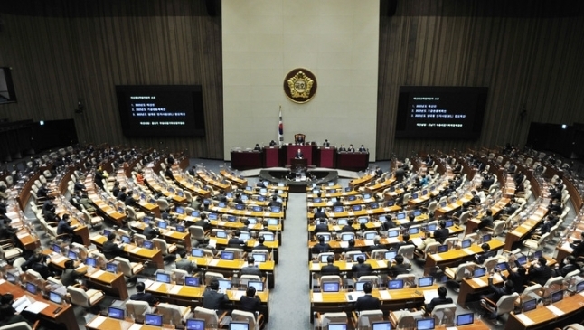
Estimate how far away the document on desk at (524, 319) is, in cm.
691.4
